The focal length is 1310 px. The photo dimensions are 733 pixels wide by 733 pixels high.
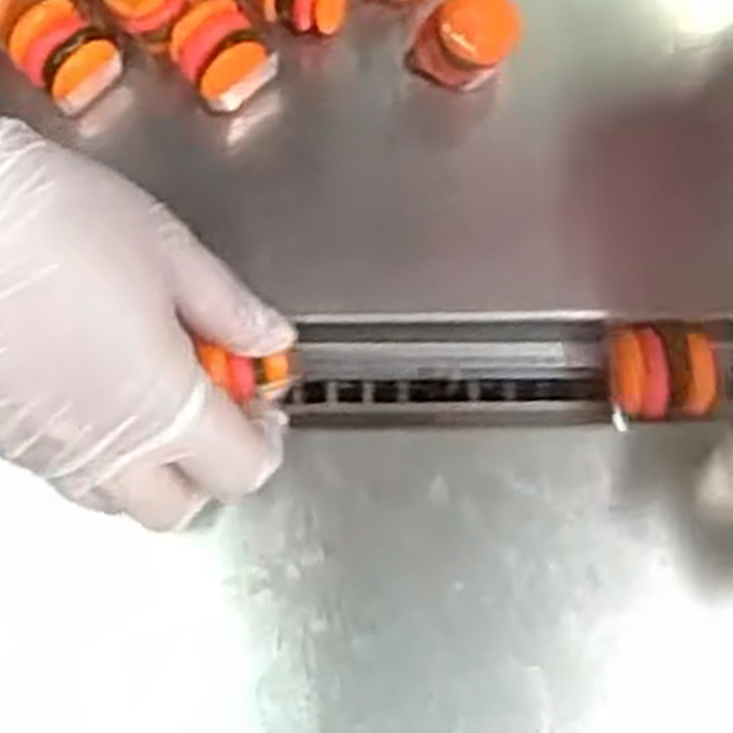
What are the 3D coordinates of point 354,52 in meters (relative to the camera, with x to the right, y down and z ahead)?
(-0.004, -0.115, 0.472)

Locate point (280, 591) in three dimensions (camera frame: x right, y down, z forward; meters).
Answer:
(-0.027, 0.069, 0.418)

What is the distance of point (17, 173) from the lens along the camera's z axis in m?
0.34

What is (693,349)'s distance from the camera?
1.424 feet

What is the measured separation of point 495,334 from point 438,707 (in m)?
0.12

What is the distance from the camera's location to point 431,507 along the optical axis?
42.7 centimetres

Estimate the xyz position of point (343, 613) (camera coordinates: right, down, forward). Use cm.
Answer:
(-0.8, 7.5, 41.8)

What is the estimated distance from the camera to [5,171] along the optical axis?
338 mm

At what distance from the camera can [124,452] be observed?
1.175ft

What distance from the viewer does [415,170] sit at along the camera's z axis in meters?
0.45

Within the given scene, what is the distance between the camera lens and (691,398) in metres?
0.44

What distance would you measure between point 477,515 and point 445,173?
11.6cm

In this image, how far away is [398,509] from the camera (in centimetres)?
42.6

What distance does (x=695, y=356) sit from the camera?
1.425ft
